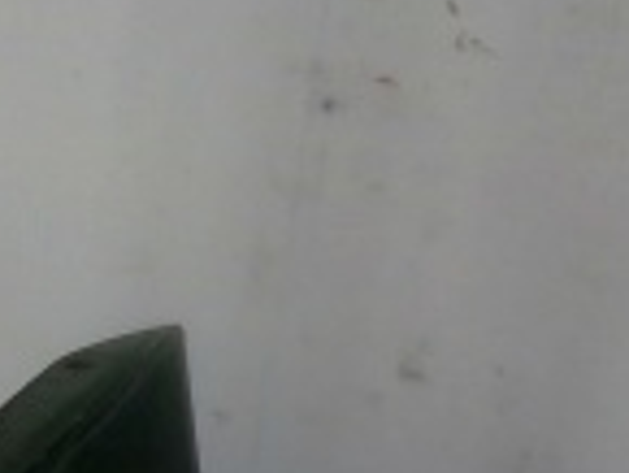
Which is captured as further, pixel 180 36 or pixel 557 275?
pixel 180 36

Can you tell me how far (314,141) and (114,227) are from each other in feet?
0.211

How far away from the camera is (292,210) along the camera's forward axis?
0.875ft

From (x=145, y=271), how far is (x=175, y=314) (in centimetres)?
1.5

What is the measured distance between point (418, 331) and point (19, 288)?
119 millimetres

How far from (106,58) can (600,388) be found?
164 mm

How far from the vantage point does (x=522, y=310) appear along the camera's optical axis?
24.9 cm

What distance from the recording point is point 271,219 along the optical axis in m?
0.269

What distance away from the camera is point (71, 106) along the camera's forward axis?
0.931 ft

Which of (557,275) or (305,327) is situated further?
(305,327)

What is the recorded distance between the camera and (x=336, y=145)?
0.261 meters

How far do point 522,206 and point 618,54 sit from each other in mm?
46

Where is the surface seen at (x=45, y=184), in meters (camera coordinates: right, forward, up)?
(-0.075, 0.289, 0.014)

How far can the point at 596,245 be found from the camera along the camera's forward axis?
24.2 cm

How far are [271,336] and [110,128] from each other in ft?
0.240

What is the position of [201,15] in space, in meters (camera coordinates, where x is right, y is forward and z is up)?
(-0.029, 0.269, 0.059)

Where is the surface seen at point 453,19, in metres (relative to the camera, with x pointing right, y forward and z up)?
(0.037, 0.248, 0.056)

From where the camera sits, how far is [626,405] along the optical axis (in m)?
0.243

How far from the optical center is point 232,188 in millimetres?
272

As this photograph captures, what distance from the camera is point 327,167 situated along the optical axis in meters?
0.262
